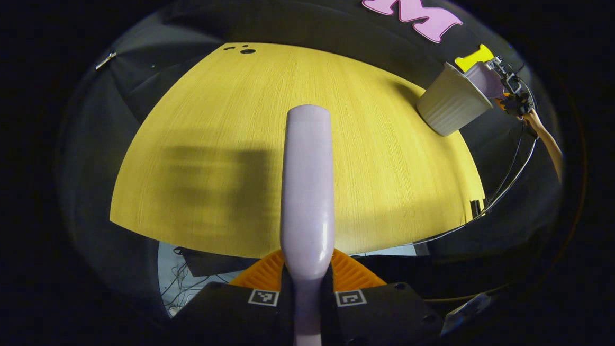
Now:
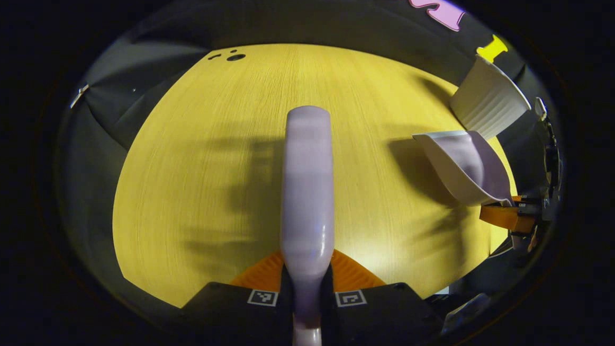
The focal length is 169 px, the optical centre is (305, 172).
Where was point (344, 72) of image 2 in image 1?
[331, 75]
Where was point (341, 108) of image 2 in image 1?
[325, 103]
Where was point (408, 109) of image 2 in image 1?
[377, 108]
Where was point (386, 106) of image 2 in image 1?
[359, 104]
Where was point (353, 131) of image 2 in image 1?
[332, 119]
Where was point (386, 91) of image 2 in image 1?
[362, 93]
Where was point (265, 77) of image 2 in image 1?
[269, 74]
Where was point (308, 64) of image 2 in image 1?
[303, 66]
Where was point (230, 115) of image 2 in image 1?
[244, 101]
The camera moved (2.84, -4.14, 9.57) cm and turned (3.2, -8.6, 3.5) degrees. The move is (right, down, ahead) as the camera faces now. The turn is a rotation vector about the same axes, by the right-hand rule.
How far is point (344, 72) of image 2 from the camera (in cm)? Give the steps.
Same point in image 1: (331, 75)
Lens distortion: too large to triangulate
Depth ~ 30.9 cm
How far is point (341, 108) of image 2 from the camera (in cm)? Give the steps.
Same point in image 1: (325, 103)
Lens distortion: too large to triangulate
Depth ~ 24.4 cm
